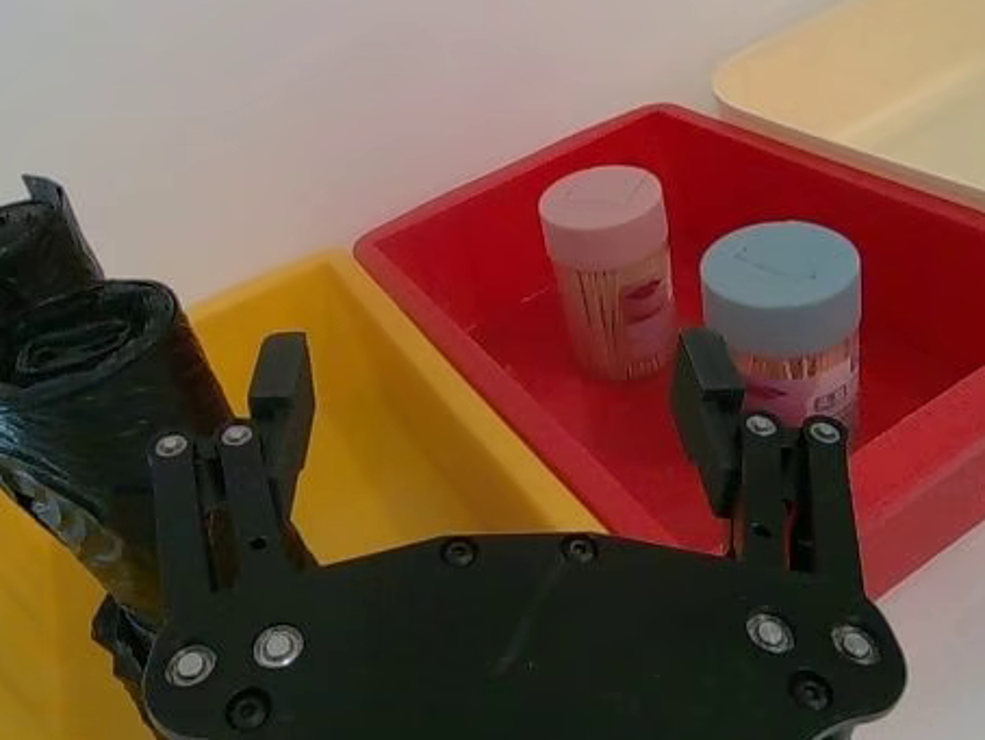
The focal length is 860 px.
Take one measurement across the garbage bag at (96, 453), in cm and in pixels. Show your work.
Physical size: about 5.3 cm
Edge pixels: (35, 516), (200, 350)
Size in the image = sqrt((200 - 35)^2 + (516 - 350)^2) = 234 px
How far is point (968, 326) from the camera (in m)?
0.330
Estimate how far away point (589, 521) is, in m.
0.238
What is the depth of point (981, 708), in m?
0.239
